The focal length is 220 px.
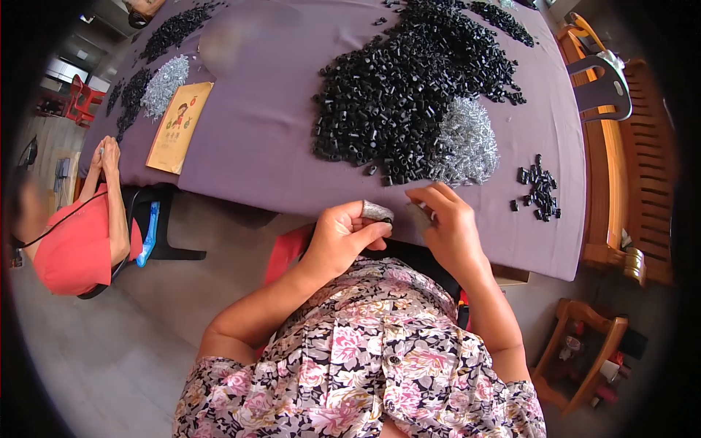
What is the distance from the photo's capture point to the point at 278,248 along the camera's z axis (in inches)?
15.07

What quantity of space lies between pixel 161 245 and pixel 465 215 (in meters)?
0.915

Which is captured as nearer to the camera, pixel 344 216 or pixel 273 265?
pixel 344 216

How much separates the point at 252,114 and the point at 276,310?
31.8 centimetres

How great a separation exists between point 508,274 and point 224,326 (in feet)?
2.893

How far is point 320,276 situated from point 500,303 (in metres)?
0.254

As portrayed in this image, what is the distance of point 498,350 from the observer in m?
0.242

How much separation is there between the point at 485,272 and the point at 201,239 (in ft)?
3.589

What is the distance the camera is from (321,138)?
322 mm

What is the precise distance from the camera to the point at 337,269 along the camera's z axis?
26.3 cm

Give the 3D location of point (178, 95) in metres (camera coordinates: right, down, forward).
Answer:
(-0.395, -0.319, 0.336)

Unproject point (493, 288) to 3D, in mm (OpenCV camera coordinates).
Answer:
(198, 78, 250)

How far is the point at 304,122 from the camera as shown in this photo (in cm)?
32.3

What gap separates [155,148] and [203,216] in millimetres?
615

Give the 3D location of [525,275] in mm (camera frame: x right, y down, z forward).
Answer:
(700, 173, 663)

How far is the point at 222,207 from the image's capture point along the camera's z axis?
88.2 centimetres

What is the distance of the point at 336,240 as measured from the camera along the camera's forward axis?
26.0 centimetres

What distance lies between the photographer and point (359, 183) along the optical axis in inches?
12.98

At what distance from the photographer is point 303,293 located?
0.271m
